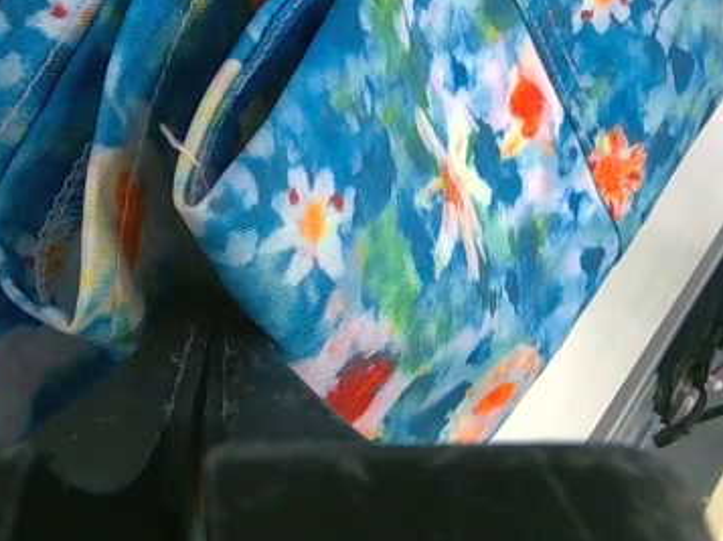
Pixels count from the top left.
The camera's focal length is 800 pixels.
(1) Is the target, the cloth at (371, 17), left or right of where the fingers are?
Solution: Right
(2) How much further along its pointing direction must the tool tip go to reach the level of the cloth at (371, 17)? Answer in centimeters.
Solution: 2.5 centimetres
